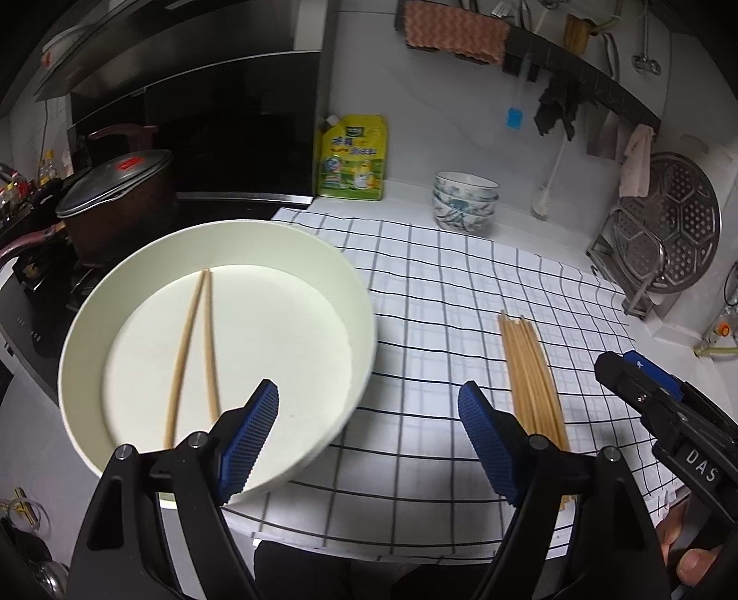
Input: I want to know how far the surface at [567, 357] is from the camera. Answer in a sentence.
Output: The depth is 30.3 cm.
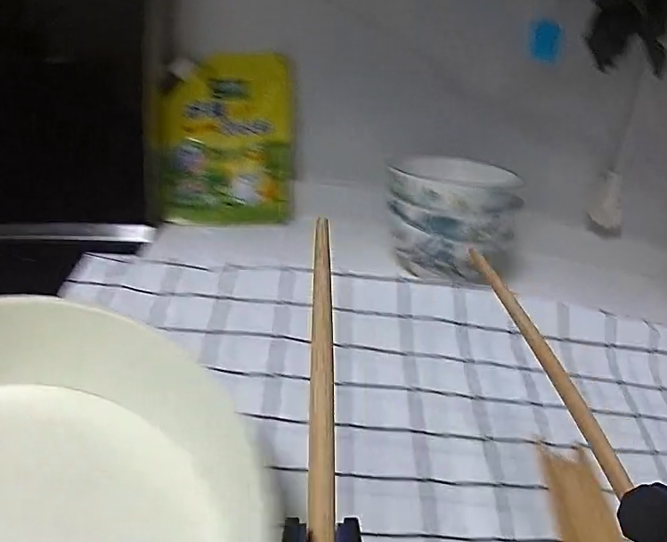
Input: I want to know how far the surface at [319, 109] is from the camera. Answer in a sentence.
Output: The depth is 53.5 cm.
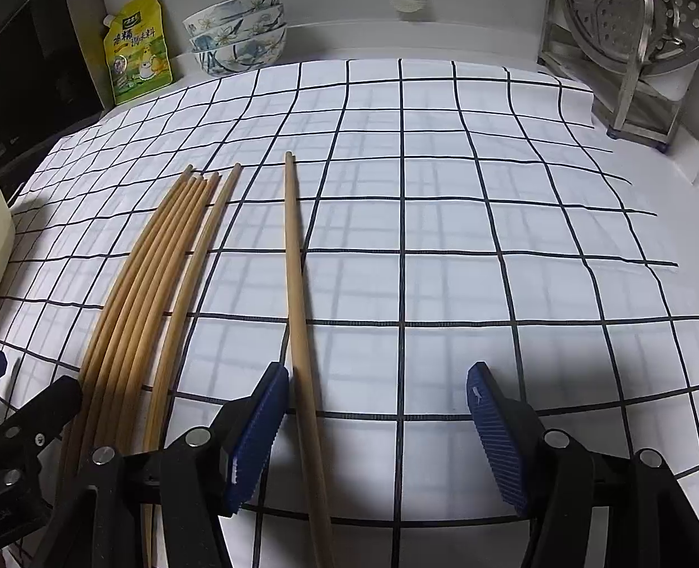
Input: I want to know how far the surface at [107, 293] is from the camera. Answer in a sentence.
Output: The depth is 16.4 cm.
